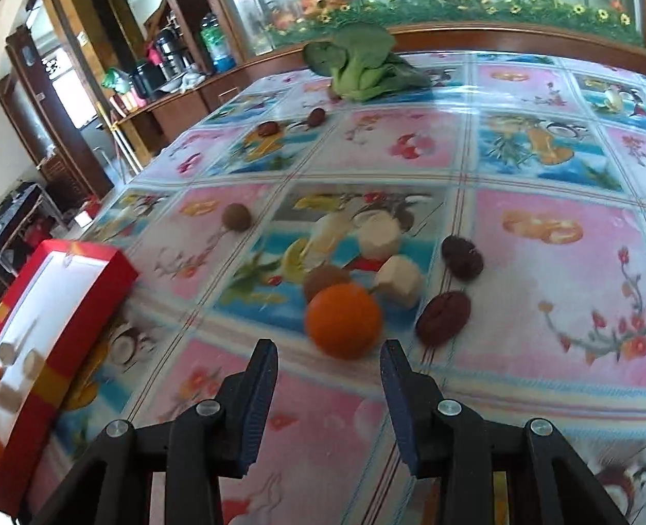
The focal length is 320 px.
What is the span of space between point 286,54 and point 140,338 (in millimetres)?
1300

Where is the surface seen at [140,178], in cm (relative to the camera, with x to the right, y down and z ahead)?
(-26.3, -12.1, 39.2)

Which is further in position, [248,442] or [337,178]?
[337,178]

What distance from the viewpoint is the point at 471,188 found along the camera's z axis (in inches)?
7.59

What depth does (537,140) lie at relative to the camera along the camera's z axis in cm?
21.2

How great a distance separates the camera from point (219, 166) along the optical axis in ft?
1.113

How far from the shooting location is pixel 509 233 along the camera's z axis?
159 mm

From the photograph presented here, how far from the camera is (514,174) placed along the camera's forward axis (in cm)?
19.1

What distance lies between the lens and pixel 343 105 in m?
0.362

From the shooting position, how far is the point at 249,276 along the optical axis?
19.9 centimetres

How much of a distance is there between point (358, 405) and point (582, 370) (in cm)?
10.3

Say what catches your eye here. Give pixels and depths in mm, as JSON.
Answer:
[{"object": "floral tablecloth", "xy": [564, 278], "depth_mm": 130}]

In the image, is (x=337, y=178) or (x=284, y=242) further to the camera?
(x=337, y=178)

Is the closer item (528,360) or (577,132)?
(528,360)

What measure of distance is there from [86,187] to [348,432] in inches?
149.83

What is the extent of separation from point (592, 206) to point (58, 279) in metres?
0.503

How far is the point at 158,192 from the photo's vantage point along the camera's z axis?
13.74 inches

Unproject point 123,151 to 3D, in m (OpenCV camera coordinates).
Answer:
(-1.338, -0.743, 1.725)
